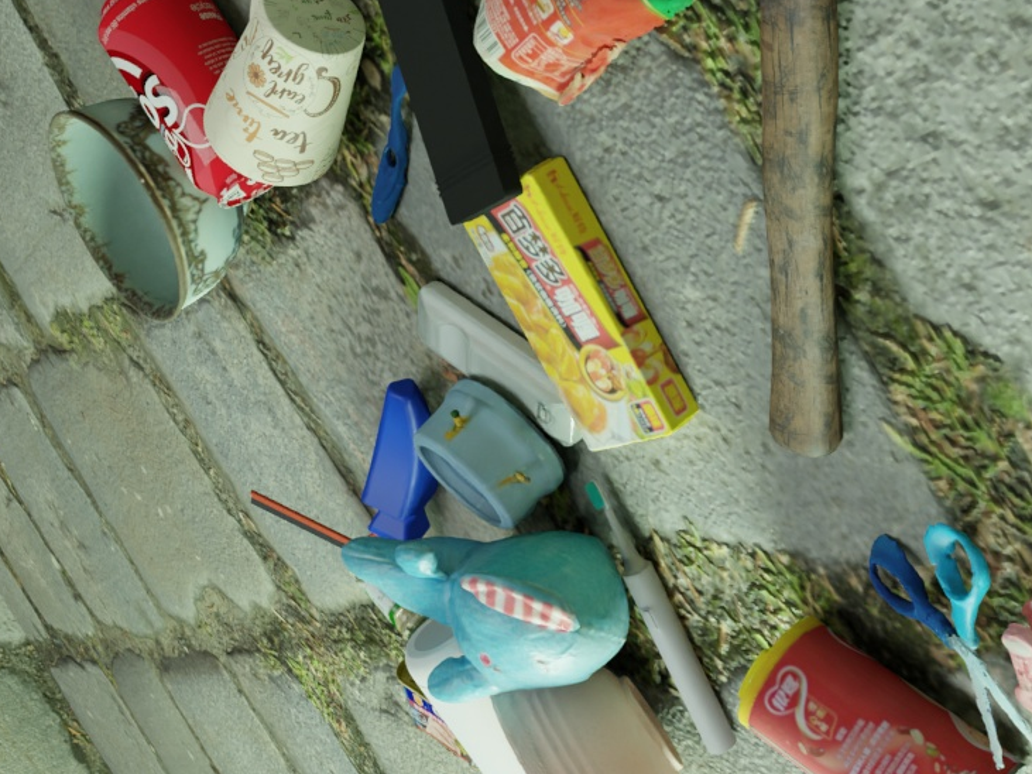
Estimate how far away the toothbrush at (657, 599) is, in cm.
77.2
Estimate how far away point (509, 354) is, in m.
0.759
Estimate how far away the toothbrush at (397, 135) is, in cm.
74.9
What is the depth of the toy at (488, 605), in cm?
78.3
